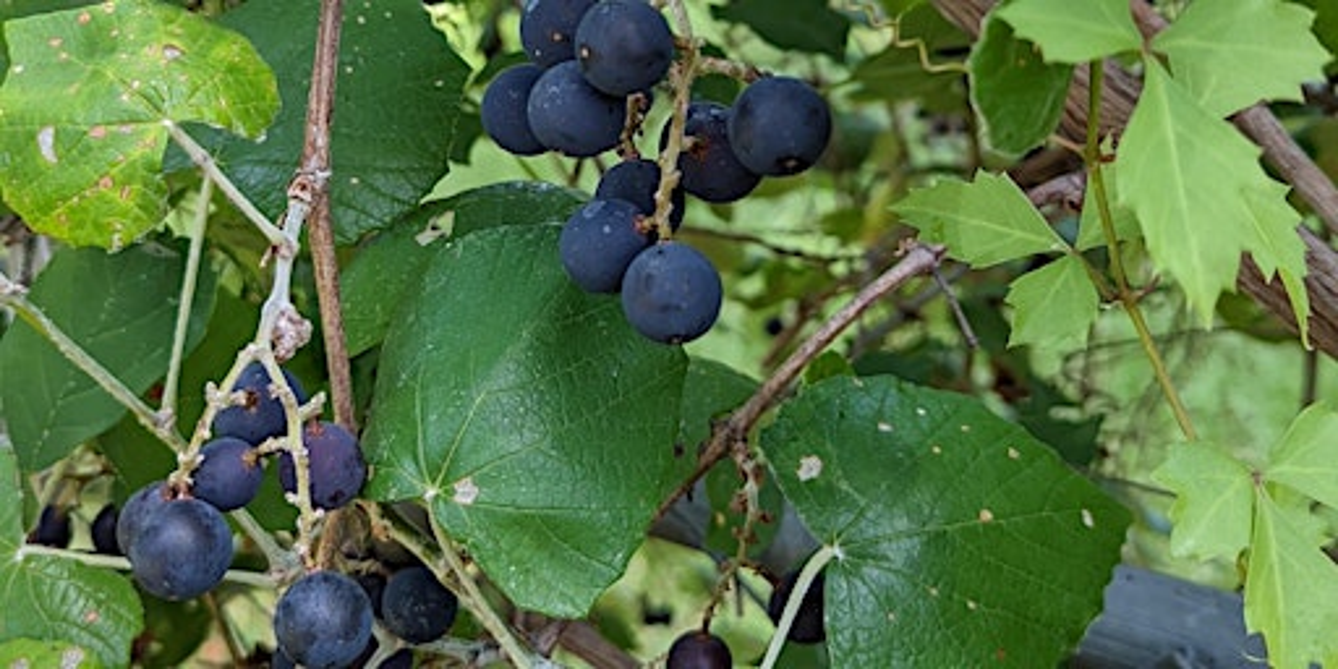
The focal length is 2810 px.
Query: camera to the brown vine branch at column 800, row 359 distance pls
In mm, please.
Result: 435 millimeters.
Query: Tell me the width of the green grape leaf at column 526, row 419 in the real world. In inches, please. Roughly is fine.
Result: 2 inches.
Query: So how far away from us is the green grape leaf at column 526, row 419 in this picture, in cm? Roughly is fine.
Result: 43 centimeters.
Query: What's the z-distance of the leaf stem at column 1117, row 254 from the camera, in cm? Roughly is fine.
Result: 41 centimeters.
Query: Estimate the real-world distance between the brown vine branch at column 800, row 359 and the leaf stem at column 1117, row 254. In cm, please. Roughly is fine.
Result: 6 centimeters.
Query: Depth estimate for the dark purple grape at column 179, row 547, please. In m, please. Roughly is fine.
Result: 0.38 meters.
